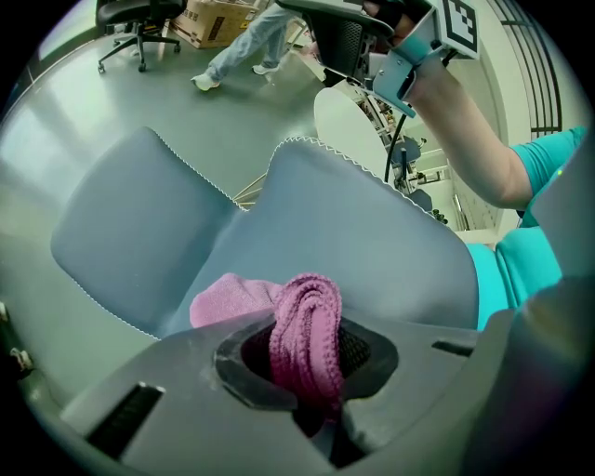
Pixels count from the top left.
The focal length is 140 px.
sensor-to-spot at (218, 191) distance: 12.0 in
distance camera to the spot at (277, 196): 7.0 in
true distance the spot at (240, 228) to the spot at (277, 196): 5.3 in
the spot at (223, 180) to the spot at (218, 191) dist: 21.3 in
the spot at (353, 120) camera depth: 12.7 in
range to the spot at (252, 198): 34.1 in
